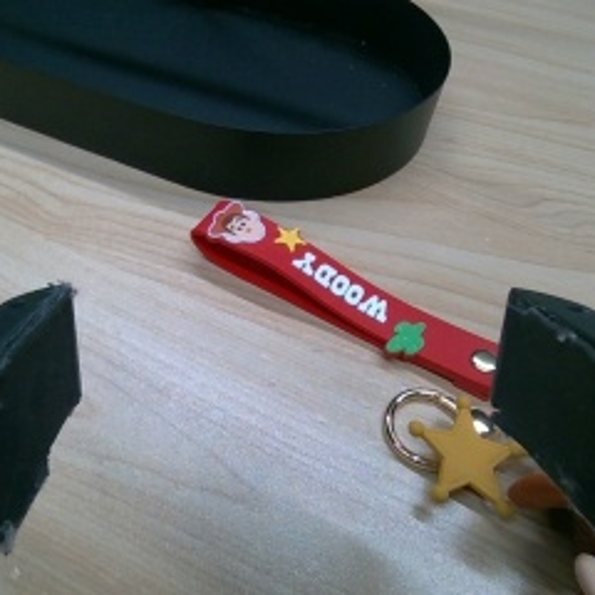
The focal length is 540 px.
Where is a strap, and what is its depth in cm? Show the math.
Pixel: (340, 296)
Endpoints: (335, 323), (360, 275)
Size in pixels = √((360 − 335)² + (323 − 275)²) = 54 px
Actual size ≈ 1.7 cm
Distance = focal length × actual size / size in pixels = 540 × 1.7 / 54 = 17.0 cm
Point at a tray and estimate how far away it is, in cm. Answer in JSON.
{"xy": [211, 127], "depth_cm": 18.3}
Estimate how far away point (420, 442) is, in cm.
14.1
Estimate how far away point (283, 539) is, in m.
0.125
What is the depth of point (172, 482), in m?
0.132
